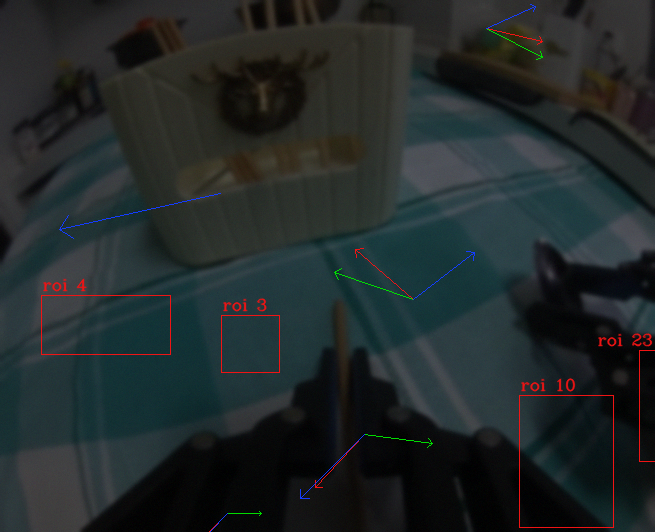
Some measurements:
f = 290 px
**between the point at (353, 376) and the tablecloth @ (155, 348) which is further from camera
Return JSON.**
{"estimate": "tablecloth @ (155, 348)"}

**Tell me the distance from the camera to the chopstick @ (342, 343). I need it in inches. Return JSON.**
{"estimate_in": 5.0}

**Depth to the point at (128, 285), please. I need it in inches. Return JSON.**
{"estimate_in": 6.4}

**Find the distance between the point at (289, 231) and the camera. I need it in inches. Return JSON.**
{"estimate_in": 6.5}

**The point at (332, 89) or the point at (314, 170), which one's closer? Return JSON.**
{"estimate": "point at (332, 89)"}

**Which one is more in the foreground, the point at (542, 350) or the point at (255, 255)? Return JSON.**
{"estimate": "point at (542, 350)"}

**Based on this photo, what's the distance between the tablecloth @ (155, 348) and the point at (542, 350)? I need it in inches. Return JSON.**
{"estimate_in": 8.0}

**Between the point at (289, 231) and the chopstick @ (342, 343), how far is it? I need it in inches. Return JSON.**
{"estimate_in": 2.9}

